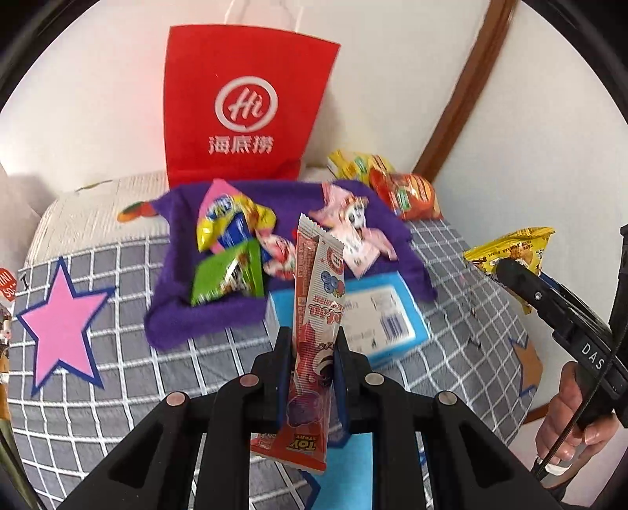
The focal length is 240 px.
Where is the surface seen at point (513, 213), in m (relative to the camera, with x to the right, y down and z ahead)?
(0.543, -0.157, 0.457)

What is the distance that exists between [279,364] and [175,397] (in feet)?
0.132

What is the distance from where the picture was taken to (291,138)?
331 mm

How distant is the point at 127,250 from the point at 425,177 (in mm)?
796

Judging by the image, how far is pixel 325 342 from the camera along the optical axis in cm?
10.2

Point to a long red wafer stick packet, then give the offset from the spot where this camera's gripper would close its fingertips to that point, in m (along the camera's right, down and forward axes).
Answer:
[318,310], offset (0.004, -0.018, -0.026)

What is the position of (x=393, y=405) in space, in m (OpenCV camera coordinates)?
(0.025, 0.040, 0.061)

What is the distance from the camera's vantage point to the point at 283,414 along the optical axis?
0.230 ft

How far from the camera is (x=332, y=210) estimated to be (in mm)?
354

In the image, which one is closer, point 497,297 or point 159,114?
point 159,114

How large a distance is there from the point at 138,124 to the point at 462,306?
2.123 ft

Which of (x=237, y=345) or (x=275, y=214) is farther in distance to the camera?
(x=275, y=214)

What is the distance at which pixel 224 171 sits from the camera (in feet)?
1.099

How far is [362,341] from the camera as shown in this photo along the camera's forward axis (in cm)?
20.8

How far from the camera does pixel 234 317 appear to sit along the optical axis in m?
0.226

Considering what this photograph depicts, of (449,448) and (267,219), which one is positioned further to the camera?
(267,219)

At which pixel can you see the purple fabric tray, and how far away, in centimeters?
[220,314], 21.4 centimeters

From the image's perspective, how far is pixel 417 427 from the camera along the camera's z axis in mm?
61

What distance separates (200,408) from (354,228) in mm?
320
